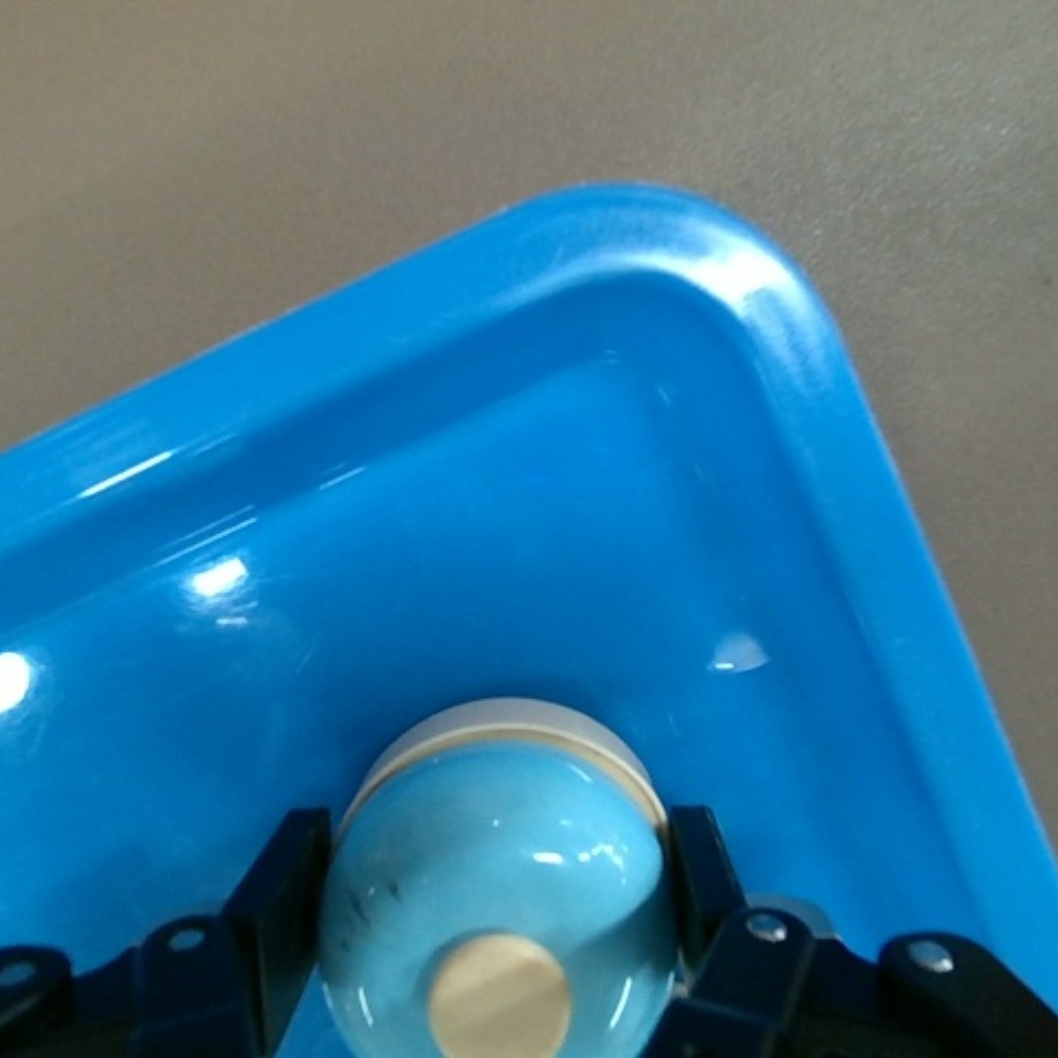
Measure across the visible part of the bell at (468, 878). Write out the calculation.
Physical size ~ 5.4 cm
Edge pixels: (327, 878), (671, 878)
Size in pixels = 671 - 327 = 344 px
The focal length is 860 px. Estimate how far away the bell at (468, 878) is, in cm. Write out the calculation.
Depth = focal length * physical size / size in pixels = 860 * 5.4 / 344 = 13.5 cm
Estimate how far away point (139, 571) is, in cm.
16.1
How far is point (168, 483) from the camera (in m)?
0.132
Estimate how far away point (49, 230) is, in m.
0.159
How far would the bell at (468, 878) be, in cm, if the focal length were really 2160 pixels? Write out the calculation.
Depth = focal length * physical size / size in pixels = 2160 * 5.4 / 344 = 33.9 cm
